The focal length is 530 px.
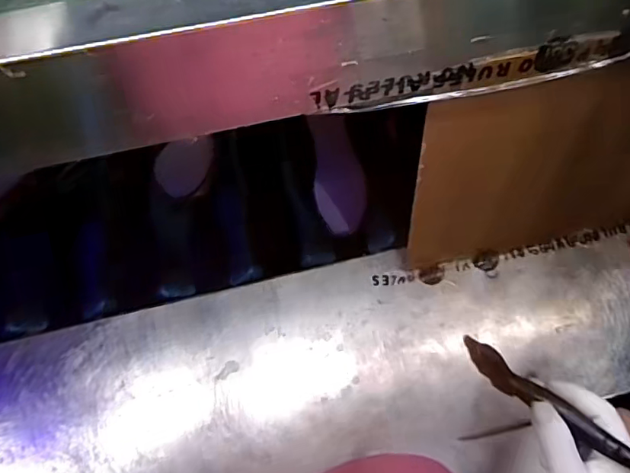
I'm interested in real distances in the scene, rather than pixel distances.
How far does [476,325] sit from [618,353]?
0.561 feet

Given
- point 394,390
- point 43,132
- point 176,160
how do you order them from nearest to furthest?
point 394,390
point 176,160
point 43,132

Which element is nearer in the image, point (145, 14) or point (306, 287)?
point (145, 14)

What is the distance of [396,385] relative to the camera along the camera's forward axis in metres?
0.61

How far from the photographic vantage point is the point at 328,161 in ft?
2.44

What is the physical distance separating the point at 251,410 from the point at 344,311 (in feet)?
0.50

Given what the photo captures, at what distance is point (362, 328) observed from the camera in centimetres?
63.9

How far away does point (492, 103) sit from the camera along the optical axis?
0.63 m

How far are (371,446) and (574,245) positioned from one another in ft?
1.18

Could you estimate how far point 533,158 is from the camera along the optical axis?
632 mm

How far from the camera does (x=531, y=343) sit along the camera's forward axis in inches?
24.15

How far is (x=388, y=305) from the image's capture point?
2.119 feet

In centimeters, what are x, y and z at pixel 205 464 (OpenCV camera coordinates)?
(-11.6, 24.6, 60.0)

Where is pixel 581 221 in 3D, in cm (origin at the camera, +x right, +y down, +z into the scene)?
(34.8, -1.9, 65.1)

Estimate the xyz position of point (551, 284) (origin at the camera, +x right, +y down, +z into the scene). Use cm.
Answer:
(29.9, 6.1, 64.0)

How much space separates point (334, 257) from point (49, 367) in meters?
0.36

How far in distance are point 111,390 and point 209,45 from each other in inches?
16.49

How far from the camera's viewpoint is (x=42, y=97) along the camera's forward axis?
761mm

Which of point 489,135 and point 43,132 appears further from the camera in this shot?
point 43,132

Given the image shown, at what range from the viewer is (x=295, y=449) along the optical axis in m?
0.59

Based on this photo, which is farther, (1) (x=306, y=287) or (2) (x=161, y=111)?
(2) (x=161, y=111)

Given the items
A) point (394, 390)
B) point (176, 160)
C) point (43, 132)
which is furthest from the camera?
point (43, 132)
